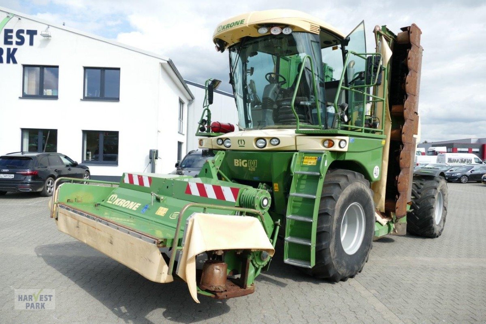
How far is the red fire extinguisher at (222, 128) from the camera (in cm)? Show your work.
Edges: (210, 126), (234, 128)
True size ~ 40.9 cm
Size in the image = sqrt((234 - 210)**2 + (128 - 126)**2) = 24 px
Focal length ~ 380 px
Distance = focal length * true size / size in the image = 380 * 40.9 / 24 = 647.6 cm
